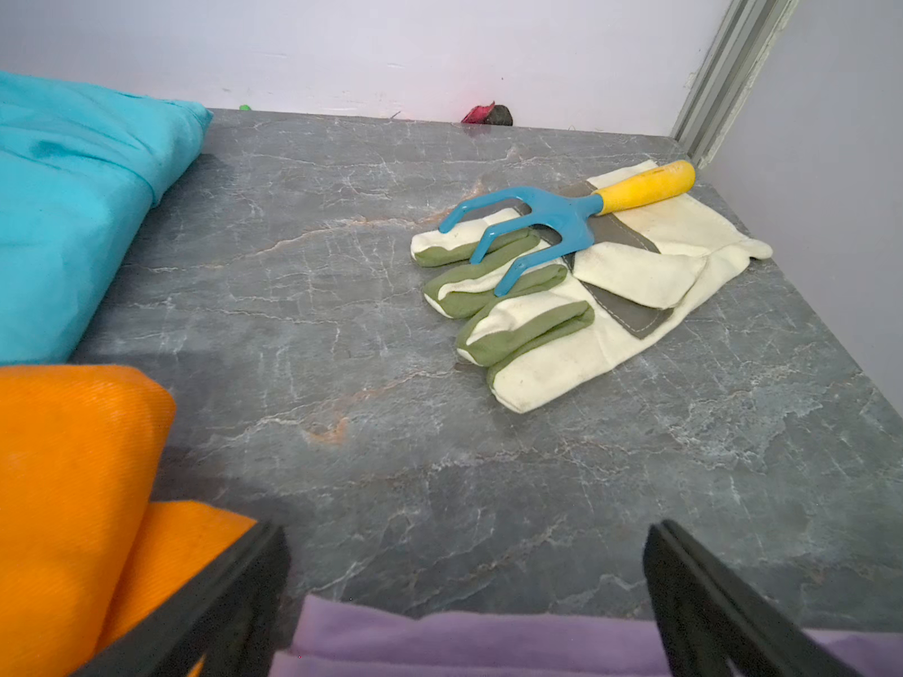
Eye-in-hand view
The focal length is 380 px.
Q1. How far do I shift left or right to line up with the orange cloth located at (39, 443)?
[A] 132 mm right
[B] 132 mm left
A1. [B] 132 mm left

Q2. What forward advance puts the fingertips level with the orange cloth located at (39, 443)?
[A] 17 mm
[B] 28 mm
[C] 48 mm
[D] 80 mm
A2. [B] 28 mm

